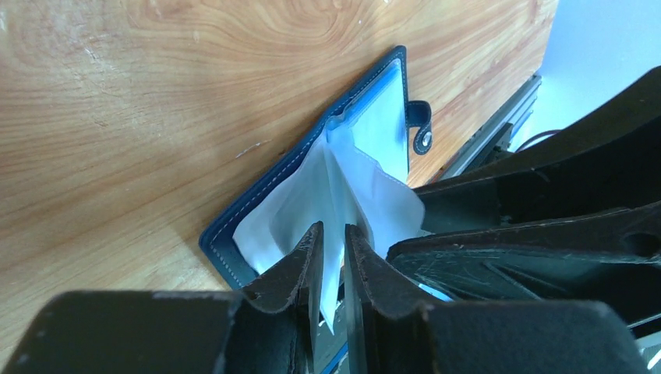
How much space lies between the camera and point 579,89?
62.0 centimetres

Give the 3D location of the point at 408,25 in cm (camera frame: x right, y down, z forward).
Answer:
(4.3, -10.0, 20.3)

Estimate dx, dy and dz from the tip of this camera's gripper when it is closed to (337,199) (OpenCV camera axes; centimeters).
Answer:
(0.2, -1.3, 2.4)

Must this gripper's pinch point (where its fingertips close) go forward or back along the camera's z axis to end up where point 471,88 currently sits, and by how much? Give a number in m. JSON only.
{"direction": "forward", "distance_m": 0.183}

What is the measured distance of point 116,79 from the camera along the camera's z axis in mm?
93

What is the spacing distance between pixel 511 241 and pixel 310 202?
0.287 ft

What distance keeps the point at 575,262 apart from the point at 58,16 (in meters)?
0.168

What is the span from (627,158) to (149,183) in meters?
0.174

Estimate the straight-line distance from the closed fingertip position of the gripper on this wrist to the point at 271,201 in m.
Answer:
0.030

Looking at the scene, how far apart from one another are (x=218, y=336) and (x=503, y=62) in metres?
0.449

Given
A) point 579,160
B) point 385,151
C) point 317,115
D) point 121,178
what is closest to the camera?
point 121,178

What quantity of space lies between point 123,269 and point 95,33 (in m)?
0.073

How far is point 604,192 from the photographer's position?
13.8 centimetres

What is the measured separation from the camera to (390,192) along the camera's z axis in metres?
0.149

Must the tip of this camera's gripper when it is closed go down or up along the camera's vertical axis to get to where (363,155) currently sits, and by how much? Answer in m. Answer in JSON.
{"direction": "up", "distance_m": 0.035}

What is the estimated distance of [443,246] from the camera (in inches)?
4.88

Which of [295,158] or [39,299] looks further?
[295,158]

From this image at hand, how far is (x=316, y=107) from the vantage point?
16.2 centimetres

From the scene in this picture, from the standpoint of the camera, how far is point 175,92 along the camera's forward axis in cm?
10.7

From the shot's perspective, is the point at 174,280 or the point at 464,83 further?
the point at 464,83

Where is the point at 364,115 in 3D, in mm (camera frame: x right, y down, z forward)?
(14, -39, 176)

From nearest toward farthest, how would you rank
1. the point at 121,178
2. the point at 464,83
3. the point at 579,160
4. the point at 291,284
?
1. the point at 291,284
2. the point at 121,178
3. the point at 579,160
4. the point at 464,83

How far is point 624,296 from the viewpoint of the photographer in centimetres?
11.9

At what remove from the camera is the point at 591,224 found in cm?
11.2

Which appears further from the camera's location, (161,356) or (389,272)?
(389,272)

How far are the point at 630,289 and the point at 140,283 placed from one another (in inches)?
6.83

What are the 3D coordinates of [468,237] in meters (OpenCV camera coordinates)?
(0.049, 0.017, 0.124)
